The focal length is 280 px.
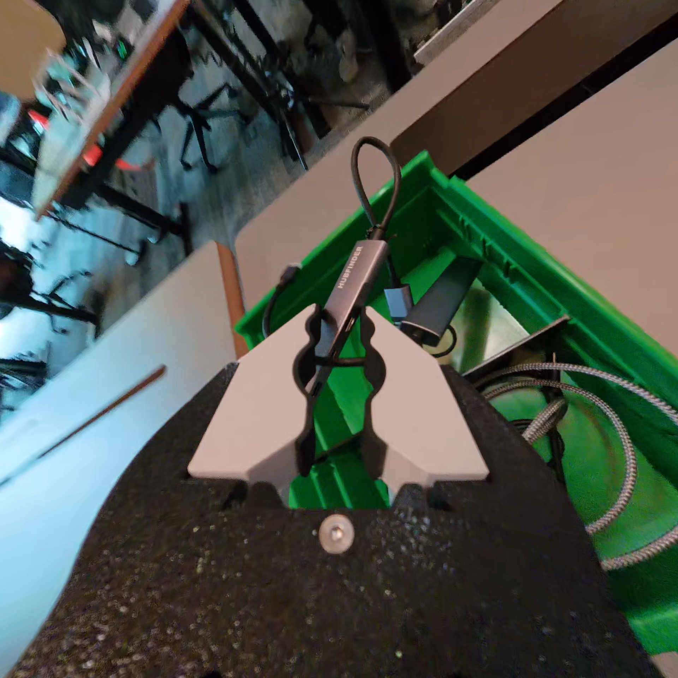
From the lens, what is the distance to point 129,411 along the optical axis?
47.5 centimetres

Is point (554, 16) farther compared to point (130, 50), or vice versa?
point (130, 50)

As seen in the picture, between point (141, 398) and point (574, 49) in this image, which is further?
point (141, 398)

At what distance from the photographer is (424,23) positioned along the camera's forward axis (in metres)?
1.289

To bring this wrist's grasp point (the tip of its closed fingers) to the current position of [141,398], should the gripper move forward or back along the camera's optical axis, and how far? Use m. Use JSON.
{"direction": "forward", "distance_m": 0.313}

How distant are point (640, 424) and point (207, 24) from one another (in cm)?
187.3

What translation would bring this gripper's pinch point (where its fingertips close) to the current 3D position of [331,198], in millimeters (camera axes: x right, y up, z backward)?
(-10, 172, -226)

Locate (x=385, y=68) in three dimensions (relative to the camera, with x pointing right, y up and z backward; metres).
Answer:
(0.086, 0.503, -0.529)

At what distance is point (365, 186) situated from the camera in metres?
0.355

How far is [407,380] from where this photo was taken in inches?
3.51

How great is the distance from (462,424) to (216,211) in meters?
2.217

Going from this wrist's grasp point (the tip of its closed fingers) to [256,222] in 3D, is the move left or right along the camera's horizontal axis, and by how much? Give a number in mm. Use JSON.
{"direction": "left", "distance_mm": 132}

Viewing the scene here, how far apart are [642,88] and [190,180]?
2.602 meters

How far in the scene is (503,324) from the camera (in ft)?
0.796

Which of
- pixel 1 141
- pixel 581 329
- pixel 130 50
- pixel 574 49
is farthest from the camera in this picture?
pixel 1 141

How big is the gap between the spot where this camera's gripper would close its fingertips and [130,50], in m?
1.562

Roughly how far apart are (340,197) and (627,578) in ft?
1.368

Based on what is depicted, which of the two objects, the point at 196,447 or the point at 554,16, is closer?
the point at 196,447

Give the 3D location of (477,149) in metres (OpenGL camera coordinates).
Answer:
(0.141, 0.192, -0.289)

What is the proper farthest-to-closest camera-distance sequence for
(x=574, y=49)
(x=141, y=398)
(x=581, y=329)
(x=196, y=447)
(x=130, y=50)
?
(x=130, y=50)
(x=141, y=398)
(x=574, y=49)
(x=581, y=329)
(x=196, y=447)

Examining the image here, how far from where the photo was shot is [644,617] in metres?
0.140

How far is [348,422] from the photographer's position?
29.6cm

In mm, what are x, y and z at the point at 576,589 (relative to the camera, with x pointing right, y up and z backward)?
(39, -41, -47)

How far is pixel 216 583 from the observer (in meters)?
0.044

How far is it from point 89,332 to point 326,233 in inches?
122.48

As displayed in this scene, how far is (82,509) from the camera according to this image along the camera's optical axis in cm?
48.7

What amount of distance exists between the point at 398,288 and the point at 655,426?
15.2 centimetres
